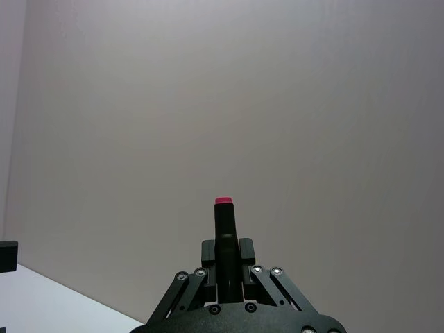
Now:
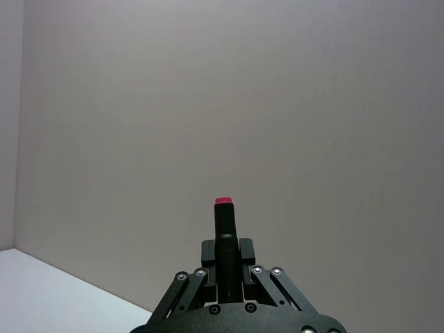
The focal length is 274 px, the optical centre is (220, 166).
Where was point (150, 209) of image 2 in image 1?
[146, 225]
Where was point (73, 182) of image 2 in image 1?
[71, 197]
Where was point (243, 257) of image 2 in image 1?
on the gripper
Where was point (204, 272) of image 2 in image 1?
on the gripper
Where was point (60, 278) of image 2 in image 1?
[56, 290]
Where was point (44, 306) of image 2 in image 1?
[41, 318]
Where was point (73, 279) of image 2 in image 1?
[69, 291]
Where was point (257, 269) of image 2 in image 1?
on the gripper
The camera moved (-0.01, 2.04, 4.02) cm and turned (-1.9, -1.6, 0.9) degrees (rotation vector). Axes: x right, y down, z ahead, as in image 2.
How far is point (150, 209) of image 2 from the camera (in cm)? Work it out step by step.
In image 1: (146, 225)
Lens distortion: small
With the camera's turn undone = (146, 225) rotated by (1.9, 1.6, -0.9) degrees = (155, 216)
Shift in y = 216 - 209 = 7 px, too small to triangulate
Estimated depth: about 50.0 cm
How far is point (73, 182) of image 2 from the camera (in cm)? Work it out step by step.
In image 1: (71, 197)
Lens distortion: small
With the camera's turn undone = (71, 197) rotated by (1.9, 1.6, -0.9) degrees = (82, 190)
Shift in x = 82 - 73 = 9 px, too small to triangulate
Estimated depth: about 59.3 cm
